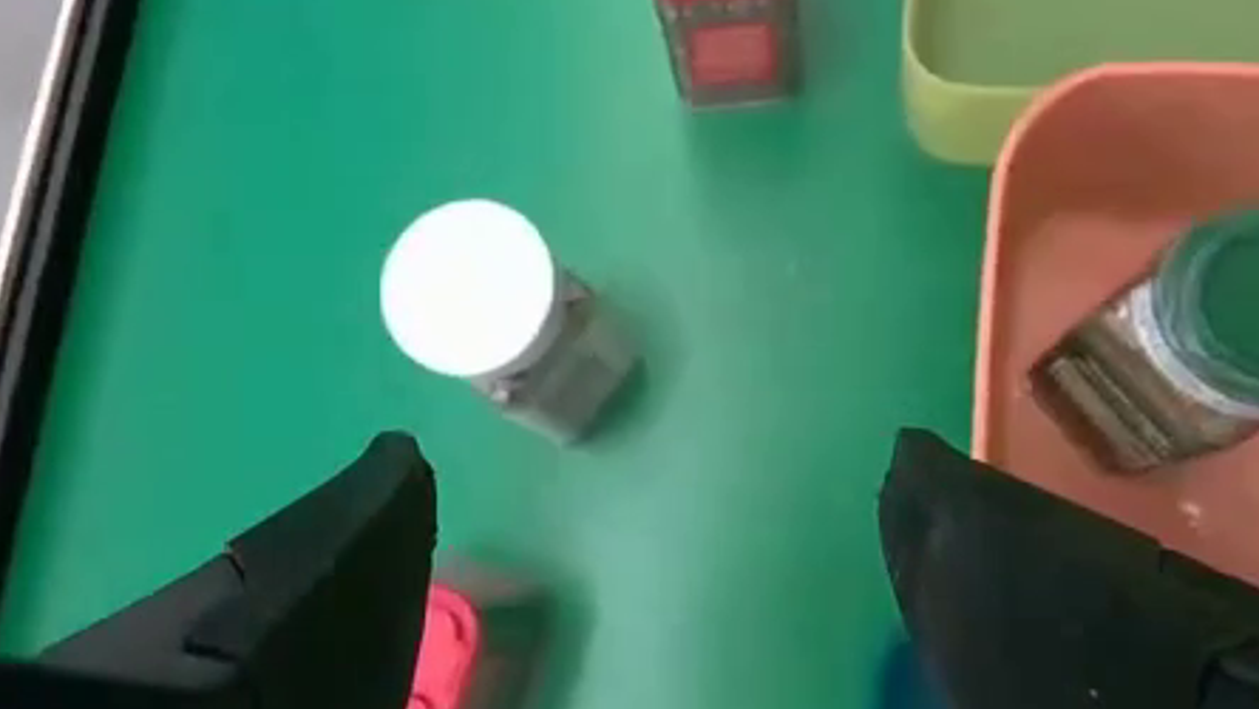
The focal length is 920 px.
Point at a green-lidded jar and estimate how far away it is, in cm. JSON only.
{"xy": [1251, 336], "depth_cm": 18.6}
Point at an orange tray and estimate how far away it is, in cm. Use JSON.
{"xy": [1149, 146], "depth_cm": 26.1}
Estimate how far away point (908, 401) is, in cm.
30.8
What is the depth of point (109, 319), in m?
0.397
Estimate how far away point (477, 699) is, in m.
0.253
